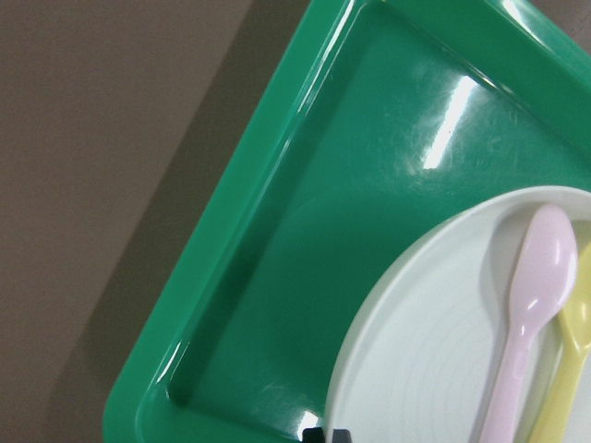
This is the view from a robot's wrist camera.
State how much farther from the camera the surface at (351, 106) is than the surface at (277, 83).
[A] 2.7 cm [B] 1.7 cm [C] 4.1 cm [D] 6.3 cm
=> C
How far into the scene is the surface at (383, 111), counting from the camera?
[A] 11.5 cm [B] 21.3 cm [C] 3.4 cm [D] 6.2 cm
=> B
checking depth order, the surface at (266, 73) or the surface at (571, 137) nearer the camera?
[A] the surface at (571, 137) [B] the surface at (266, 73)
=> B
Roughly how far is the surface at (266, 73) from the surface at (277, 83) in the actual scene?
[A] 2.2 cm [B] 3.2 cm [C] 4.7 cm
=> B
